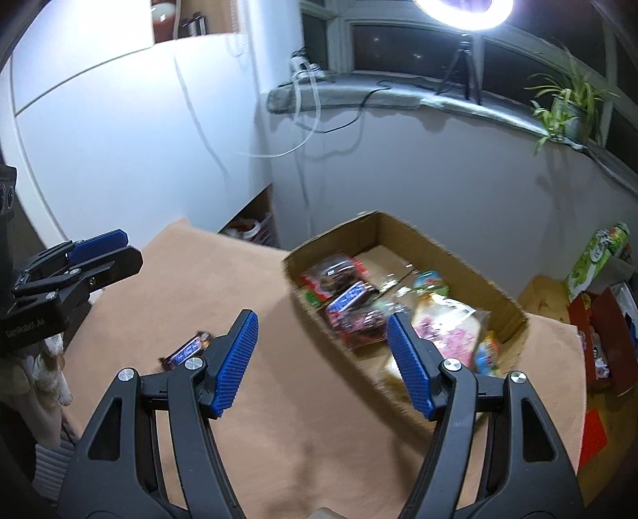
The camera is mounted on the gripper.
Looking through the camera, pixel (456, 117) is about 45.1 centimeters away.
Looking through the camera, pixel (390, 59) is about 96.8 centimeters away.
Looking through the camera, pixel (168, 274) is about 36.1 centimeters away.
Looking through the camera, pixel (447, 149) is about 51.3 centimeters away.
